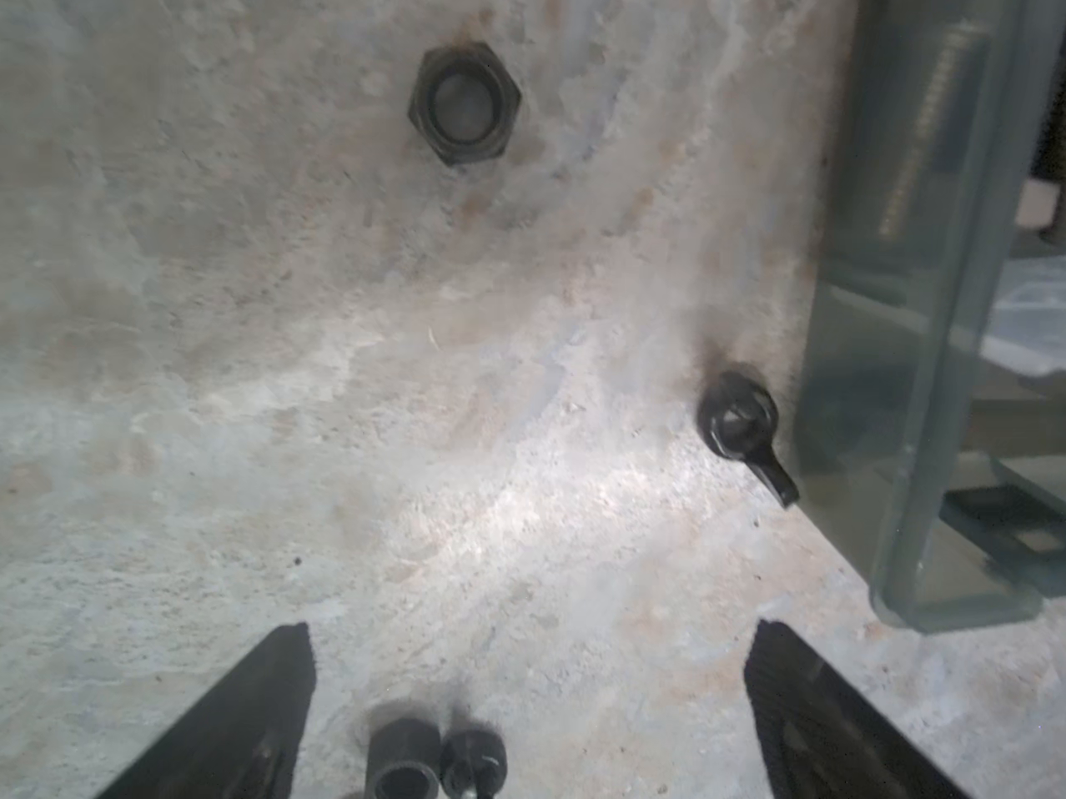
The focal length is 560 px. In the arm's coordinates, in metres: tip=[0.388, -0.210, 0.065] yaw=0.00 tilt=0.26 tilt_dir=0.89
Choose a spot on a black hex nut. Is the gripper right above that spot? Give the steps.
Black hex nut: at (464, 103)
Spot straight below the gripper: (491, 475)
Error right in the image ≈ -0.006 m
Error up in the image ≈ 0.085 m
Image right, in the arm's axes = (cos(yaw), sin(yaw)) = (cos(0.00), sin(0.00)) = (1.000, 0.000)
Image up, in the arm's axes = (-sin(yaw), cos(yaw)) = (0.000, 1.000)
Move = error right × image right + error up × image up = -0.006 × (1.000, 0.000) + 0.085 × (0.000, 1.000) = (-0.006, 0.085) m
Target = tip + move = (0.388, -0.210) + (-0.006, 0.085) = (0.382, -0.125) m
Distance to move = √((-0.006)² + 0.085²) = 0.085 m
Lined up (within 0.02 m)? 0.085 ≥ 0.02, so no
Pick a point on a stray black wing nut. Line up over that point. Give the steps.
Stray black wing nut: at (741, 426)
Spot straight below the gripper: (491, 475)
Error right in the image ≈ 0.068 m
Error up in the image ≈ 0.009 m
Image right, in the arm's axes = (cos(yaw), sin(yaw)) = (cos(0.00), sin(0.00)) = (1.000, 0.000)
Image up, in the arm's axes = (-sin(yaw), cos(yaw)) = (0.000, 1.000)
Move = error right × image right + error up × image up = 0.068 × (1.000, 0.000) + 0.009 × (0.000, 1.000) = (0.068, 0.009) m
Target = tip + move = (0.388, -0.210) + (0.068, 0.009) = (0.456, -0.201) m
Distance to move = √(0.068² + 0.009²) = 0.069 m
Lined up before moving (within 0.02 m)? 0.069 ≥ 0.02, so no
